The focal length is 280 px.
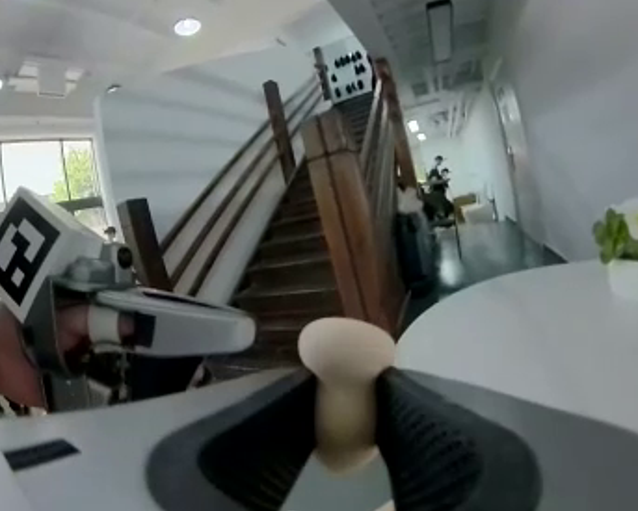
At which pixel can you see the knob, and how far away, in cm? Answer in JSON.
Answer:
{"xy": [346, 383], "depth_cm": 10.7}

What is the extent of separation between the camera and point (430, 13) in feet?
5.413

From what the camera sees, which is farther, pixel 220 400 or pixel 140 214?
pixel 140 214

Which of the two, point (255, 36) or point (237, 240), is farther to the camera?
point (255, 36)

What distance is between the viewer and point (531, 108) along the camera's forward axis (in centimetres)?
191.0

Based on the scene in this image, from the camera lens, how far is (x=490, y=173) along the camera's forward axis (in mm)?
4185

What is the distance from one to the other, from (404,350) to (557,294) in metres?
0.290

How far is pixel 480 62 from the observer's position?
3.038 meters

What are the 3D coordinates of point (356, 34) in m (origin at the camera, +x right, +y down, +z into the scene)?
(0.295, -2.008, 2.074)

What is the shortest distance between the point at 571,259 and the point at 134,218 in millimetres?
3179

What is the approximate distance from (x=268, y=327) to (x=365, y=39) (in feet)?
8.724

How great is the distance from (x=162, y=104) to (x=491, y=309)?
255.0cm

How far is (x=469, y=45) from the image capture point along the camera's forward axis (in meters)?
2.618

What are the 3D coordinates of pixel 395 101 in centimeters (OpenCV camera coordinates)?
(79.0, -164.3, 262.3)

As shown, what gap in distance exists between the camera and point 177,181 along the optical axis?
2024mm

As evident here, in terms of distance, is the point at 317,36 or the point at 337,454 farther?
the point at 317,36

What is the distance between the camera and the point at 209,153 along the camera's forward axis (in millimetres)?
2342

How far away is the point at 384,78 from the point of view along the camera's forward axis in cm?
257.0
